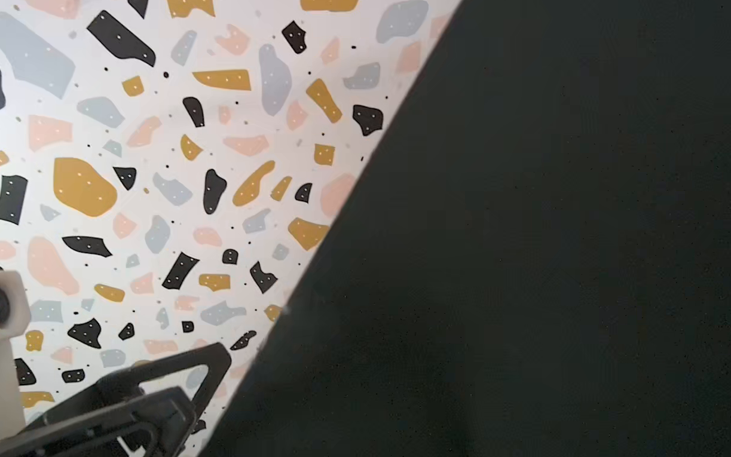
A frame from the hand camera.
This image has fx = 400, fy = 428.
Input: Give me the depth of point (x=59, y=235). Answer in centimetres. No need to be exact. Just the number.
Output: 41
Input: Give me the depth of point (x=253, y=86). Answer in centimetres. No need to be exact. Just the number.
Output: 42
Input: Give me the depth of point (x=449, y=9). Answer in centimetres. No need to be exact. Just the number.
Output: 46
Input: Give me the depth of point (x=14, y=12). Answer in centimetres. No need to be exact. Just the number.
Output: 33
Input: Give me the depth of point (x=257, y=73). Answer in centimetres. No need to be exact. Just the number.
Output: 42
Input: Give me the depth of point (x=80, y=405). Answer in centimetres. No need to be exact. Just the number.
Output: 20
